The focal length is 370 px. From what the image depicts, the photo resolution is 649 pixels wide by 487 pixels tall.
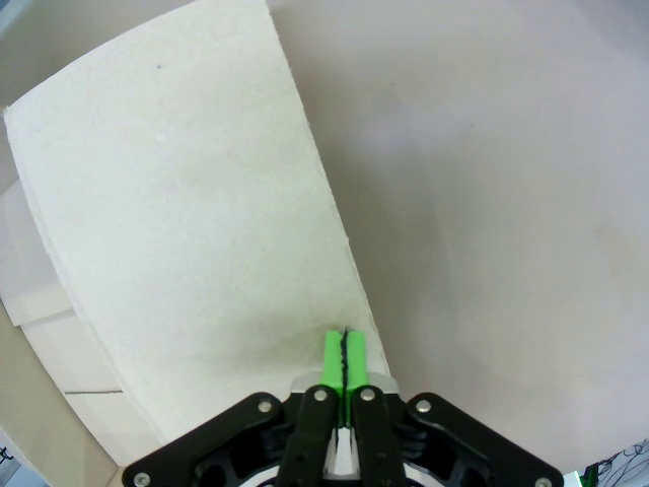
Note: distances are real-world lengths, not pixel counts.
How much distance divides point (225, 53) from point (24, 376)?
0.382m

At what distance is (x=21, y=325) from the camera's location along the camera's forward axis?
284mm

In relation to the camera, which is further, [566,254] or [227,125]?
[566,254]

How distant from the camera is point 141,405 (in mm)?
154

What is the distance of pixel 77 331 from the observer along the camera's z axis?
27.2 cm

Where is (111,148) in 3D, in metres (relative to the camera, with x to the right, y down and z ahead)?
(-0.082, -0.039, 0.118)

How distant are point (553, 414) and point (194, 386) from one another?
0.286m

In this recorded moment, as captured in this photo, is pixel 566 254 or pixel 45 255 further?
pixel 45 255

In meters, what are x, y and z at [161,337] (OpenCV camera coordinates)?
(-0.071, 0.037, 0.143)

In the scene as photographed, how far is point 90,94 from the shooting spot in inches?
4.35

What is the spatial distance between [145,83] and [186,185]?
42mm

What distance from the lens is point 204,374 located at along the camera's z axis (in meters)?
0.150

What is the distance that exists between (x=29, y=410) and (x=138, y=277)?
0.310 metres

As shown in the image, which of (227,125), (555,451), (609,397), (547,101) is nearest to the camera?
(227,125)

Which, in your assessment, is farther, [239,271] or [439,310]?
[439,310]

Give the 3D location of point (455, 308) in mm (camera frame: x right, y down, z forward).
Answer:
(85, 37, 224)

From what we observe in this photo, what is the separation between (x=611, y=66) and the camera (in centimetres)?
15.4

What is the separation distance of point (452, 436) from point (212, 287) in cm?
10.2

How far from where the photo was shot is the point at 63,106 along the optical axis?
0.362 feet

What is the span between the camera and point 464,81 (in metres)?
0.176

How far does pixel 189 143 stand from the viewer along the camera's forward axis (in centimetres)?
12.2

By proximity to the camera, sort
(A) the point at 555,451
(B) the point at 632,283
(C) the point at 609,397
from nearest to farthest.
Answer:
(B) the point at 632,283, (C) the point at 609,397, (A) the point at 555,451

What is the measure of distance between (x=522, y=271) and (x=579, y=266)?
0.045 metres
